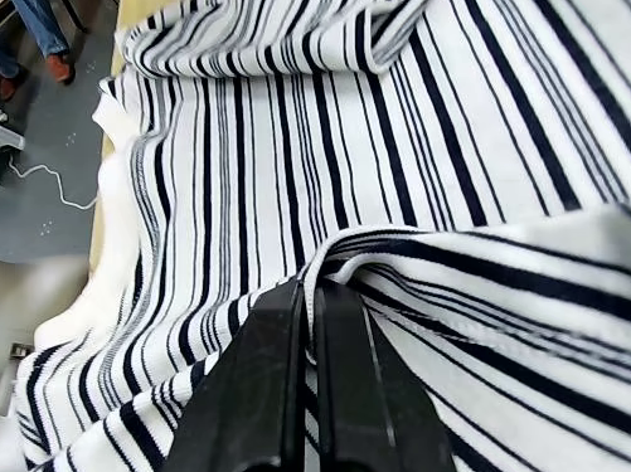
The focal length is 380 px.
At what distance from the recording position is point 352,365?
0.064 meters

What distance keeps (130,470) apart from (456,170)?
0.413 ft

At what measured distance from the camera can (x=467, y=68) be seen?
12.7 centimetres

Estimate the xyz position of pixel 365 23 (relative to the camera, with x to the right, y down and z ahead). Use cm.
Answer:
(1.7, -7.3, 13.8)

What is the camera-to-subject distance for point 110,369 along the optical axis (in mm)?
118

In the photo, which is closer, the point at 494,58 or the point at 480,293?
the point at 480,293

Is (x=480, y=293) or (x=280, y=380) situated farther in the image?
(x=480, y=293)

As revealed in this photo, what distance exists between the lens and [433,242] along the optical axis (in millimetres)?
87

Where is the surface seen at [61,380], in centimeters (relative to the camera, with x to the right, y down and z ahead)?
(-8.2, 4.7, 12.0)

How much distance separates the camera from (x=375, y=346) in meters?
0.068

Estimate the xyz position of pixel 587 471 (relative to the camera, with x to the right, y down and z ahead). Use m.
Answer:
(0.052, 0.045, 0.069)

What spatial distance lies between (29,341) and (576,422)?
7.01 inches

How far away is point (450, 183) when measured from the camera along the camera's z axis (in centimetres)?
11.3

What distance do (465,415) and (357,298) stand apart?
3.4 cm

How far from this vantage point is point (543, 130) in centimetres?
10.8

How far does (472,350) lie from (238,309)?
6.7cm

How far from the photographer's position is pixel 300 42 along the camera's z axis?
0.501ft

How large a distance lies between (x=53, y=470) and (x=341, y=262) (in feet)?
0.342

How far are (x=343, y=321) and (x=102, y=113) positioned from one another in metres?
0.203

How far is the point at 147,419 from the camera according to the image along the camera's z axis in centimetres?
10.5

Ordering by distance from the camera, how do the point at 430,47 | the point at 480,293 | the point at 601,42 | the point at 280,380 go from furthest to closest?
1. the point at 430,47
2. the point at 601,42
3. the point at 480,293
4. the point at 280,380

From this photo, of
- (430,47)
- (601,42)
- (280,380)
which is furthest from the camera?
(430,47)
